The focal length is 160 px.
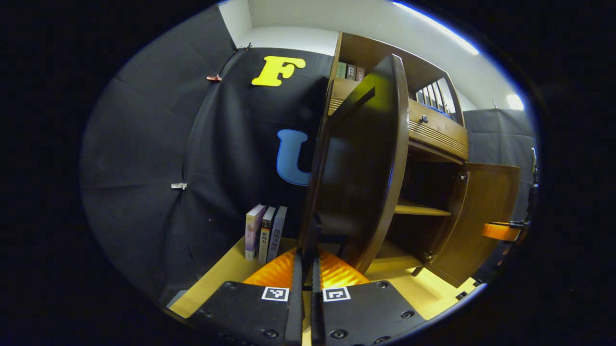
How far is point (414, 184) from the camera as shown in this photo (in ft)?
2.186

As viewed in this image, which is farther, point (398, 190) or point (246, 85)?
point (246, 85)

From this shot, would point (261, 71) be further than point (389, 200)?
Yes

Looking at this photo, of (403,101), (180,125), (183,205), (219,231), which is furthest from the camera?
(219,231)

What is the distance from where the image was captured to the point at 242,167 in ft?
2.483

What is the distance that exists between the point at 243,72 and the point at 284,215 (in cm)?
93.8

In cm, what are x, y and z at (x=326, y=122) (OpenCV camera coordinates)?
(4.7, -14.3, 34.3)

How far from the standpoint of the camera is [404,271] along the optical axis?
0.479 metres

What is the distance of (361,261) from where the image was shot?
0.090m

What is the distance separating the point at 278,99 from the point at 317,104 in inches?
8.65

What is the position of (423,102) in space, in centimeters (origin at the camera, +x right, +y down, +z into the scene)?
(72.9, -51.7, 64.8)

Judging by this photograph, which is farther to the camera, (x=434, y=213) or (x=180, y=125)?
(x=180, y=125)

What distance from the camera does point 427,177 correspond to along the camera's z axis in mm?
571

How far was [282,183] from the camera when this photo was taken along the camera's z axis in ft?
2.573

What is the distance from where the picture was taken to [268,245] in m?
0.510

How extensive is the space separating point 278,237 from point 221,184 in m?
0.475

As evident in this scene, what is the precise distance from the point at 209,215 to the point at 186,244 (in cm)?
28.3

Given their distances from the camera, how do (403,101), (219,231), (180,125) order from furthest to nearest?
(219,231) > (180,125) > (403,101)

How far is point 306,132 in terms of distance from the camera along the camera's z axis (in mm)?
768

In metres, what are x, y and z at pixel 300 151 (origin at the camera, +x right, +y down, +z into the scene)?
(-0.033, -0.140, 0.772)

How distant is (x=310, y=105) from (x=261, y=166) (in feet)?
1.490

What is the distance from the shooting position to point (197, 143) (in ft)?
2.123

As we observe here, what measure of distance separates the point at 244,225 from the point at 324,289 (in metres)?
0.857
